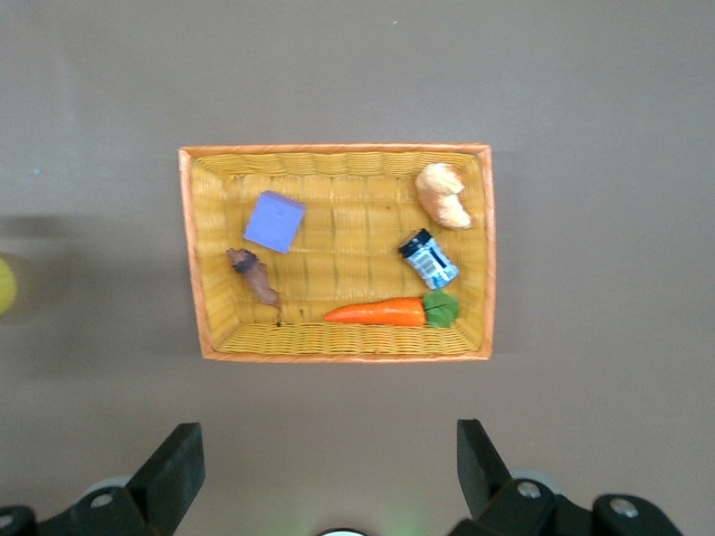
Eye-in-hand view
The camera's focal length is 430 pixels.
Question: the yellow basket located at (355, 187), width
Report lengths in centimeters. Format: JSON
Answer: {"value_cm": 39.3}

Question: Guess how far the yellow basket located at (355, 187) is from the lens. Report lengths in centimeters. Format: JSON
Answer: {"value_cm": 60.5}

